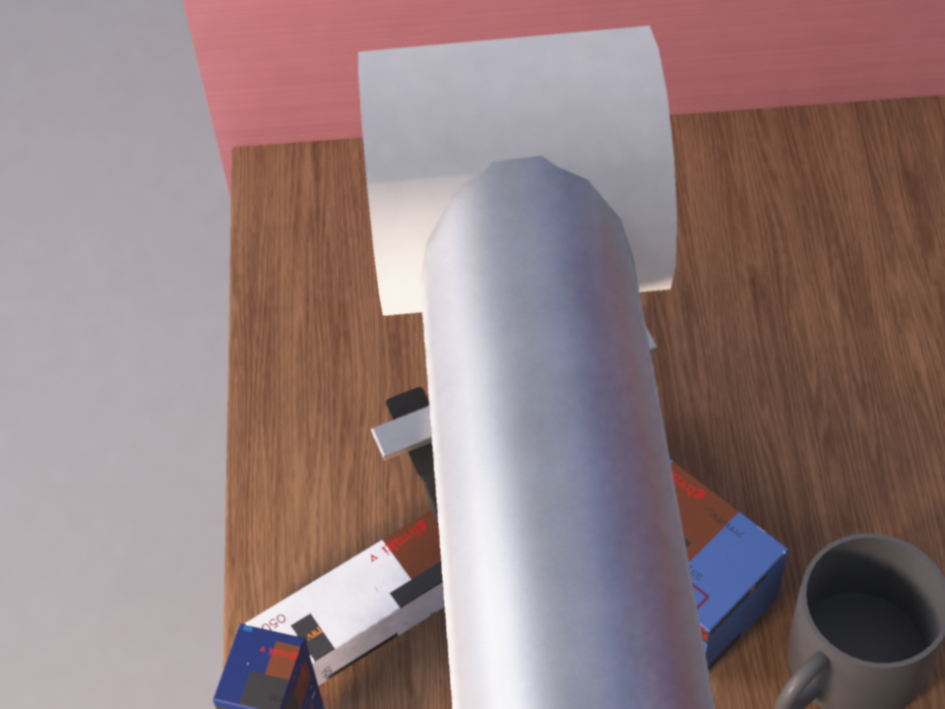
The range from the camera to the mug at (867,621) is 1.13 m.
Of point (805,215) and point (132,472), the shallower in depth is point (805,215).
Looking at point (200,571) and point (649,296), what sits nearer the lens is point (649,296).
